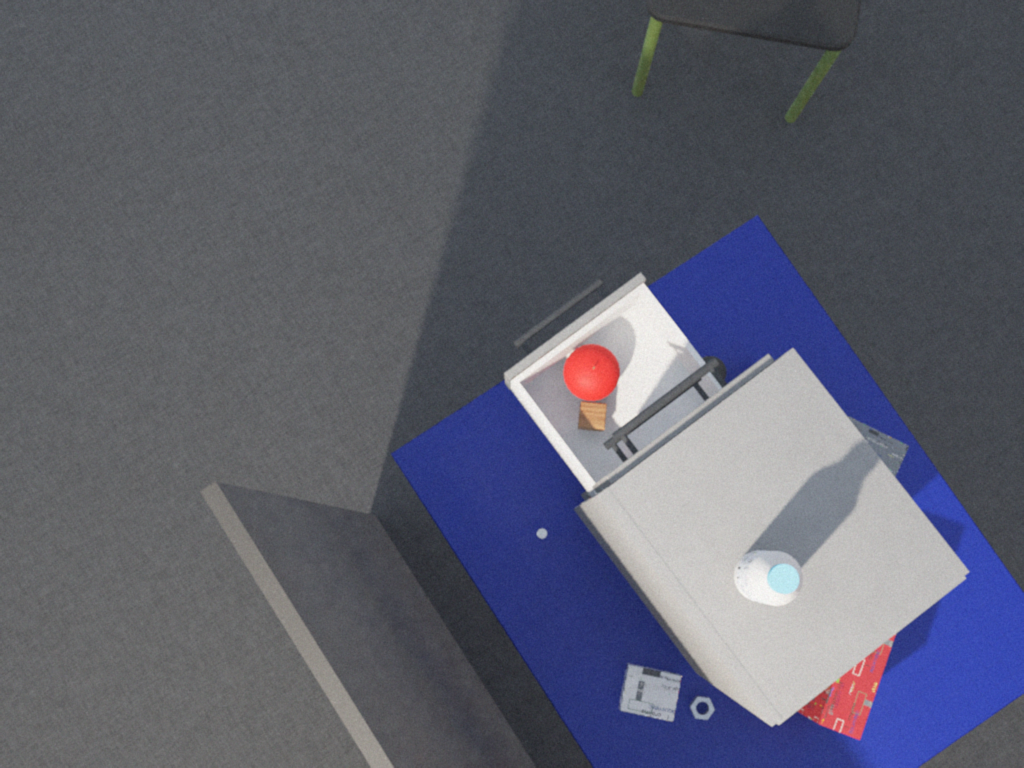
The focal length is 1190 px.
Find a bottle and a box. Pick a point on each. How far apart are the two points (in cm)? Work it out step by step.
Bottle: pixel (769, 577), depth ≈ 119.8 cm
Box: pixel (649, 692), depth ≈ 180.4 cm
Offset in the image plane ≈ 27.7 cm
Depth offset = 180.4 - 119.8 = 60.6 cm
Straight-line distance = √(offset in the image plane² + depth offset²) = √(27.7² + 60.6²) = 66.6 cm
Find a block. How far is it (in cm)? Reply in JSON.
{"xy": [592, 416], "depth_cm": 170.1}
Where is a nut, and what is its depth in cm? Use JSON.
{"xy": [708, 710], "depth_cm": 181.5}
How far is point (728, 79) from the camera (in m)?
2.93
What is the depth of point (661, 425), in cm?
173.7
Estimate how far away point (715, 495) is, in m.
1.33
